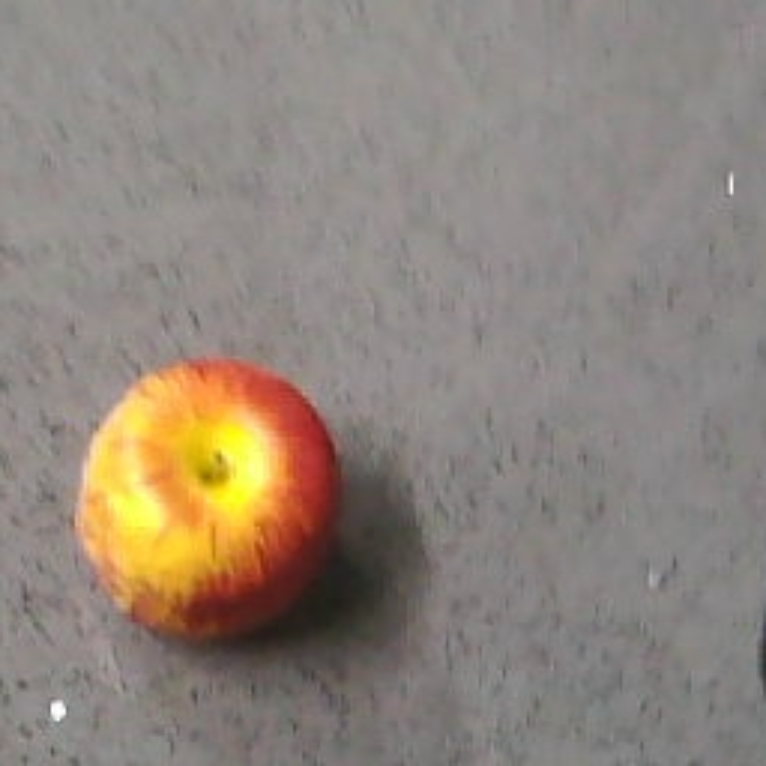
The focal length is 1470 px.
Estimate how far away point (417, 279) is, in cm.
50.2
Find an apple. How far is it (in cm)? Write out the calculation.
Pixel: (210, 498)
Edge pixels: (185, 637), (231, 360)
Apparent size = √((231 - 185)² + (637 - 360)²) = 281 px
True size ≈ 7.4 cm
Distance from the camera = focal length · true size / apparent size = 1470 · 7.4 / 281 = 38.7 cm
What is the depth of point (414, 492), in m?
0.455
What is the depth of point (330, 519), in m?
0.398
